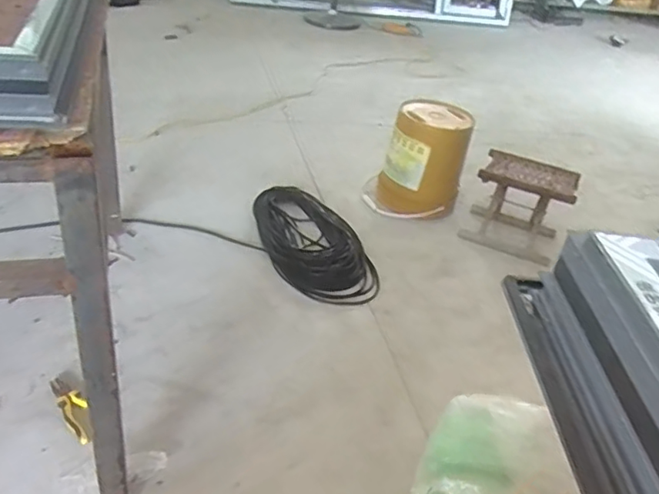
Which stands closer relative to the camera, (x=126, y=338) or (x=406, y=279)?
(x=126, y=338)

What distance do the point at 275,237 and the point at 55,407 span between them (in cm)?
83.0

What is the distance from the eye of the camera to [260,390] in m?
1.370

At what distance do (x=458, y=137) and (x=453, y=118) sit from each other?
93mm

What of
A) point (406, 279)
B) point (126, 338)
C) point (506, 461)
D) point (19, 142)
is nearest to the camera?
point (19, 142)

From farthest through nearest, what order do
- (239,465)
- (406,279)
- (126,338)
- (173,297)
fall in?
(406,279)
(173,297)
(126,338)
(239,465)

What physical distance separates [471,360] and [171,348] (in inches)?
29.06

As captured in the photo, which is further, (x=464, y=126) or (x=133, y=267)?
(x=464, y=126)

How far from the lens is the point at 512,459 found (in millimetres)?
929

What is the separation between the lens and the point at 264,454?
1.229 metres

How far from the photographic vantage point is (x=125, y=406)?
1.244 metres

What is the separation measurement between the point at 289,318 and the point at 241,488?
50.8 cm

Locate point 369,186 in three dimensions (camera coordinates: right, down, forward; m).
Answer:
(0.150, -0.229, 2.218)

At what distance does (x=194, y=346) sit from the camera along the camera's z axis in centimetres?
145.9

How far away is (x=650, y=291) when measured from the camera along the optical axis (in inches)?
14.26

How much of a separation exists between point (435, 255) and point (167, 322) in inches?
36.62

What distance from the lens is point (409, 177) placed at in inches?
80.06

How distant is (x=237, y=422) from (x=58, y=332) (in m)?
0.497

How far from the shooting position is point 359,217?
2072mm

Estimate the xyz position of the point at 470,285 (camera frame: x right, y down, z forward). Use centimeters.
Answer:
(40.6, 11.2, 169.5)

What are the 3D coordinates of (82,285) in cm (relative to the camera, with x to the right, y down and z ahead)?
(-32.8, 5.2, 76.9)

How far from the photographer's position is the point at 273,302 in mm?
1608

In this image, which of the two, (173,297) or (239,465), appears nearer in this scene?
(239,465)
